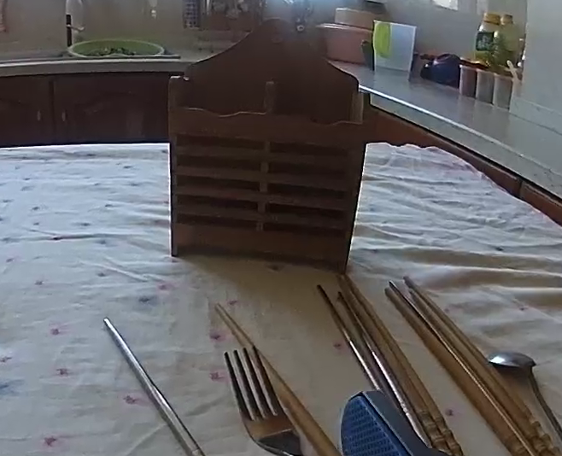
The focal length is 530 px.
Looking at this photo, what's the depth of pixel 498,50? Pixel 498,50 sits about 1325 millimeters away.
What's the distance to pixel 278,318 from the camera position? Looks like 339 millimeters.
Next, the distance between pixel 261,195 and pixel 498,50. Roughly 1221 millimeters.
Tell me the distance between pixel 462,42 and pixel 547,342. 1444 millimeters or so.
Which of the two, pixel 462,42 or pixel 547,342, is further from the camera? I'd go with pixel 462,42.
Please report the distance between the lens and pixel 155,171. I'd say 599 millimeters.
